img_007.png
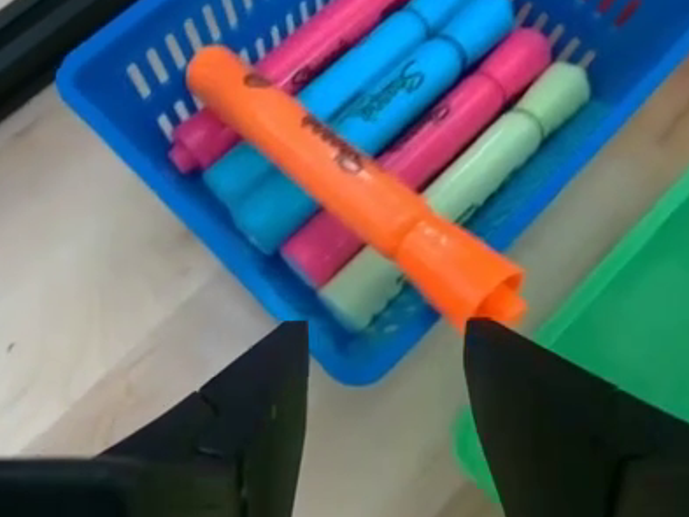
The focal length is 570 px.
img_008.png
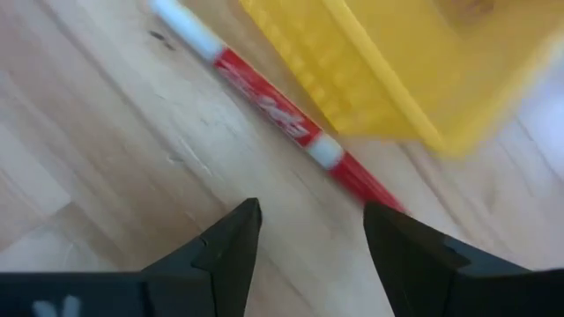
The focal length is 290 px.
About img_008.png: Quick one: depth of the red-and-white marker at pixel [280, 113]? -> 10.9 centimeters.
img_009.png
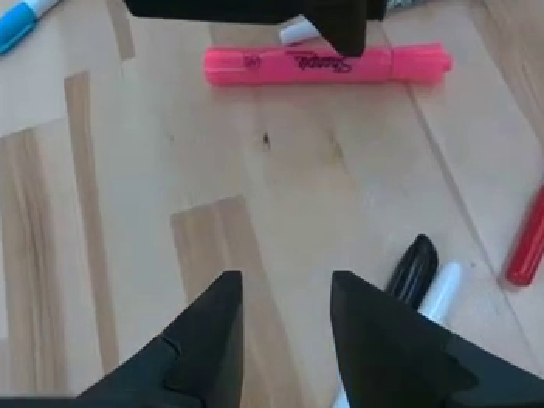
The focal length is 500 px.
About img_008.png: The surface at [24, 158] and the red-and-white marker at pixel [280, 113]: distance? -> 8.6 centimeters.
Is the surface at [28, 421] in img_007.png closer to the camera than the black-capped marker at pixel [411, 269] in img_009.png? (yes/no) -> Yes.
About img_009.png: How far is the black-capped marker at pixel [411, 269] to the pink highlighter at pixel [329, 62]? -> 10.6 centimeters.
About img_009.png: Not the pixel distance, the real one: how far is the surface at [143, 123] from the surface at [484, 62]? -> 17.8 centimeters.
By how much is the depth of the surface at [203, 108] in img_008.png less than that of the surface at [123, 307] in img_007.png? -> 7.7 centimeters.
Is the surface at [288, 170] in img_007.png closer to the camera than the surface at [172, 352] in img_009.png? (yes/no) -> No.
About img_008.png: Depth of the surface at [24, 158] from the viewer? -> 9.0 centimeters.
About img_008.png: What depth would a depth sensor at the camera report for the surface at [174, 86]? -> 10.6 centimeters.
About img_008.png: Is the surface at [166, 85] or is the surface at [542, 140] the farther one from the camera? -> The surface at [542, 140].
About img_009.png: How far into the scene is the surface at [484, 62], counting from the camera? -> 26.0 centimeters.
